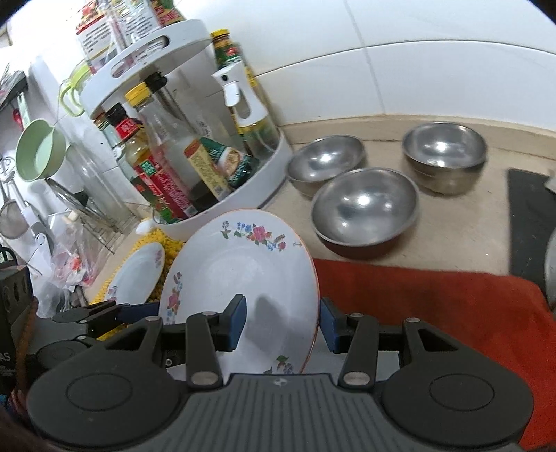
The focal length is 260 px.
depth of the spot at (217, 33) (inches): 13
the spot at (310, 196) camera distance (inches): 14
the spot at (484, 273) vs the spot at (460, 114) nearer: spot at (484, 273)
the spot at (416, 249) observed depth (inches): 10
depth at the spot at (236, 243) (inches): 8
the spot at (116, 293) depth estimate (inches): 16
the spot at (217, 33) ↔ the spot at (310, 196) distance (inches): 13
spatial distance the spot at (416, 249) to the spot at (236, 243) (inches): 7
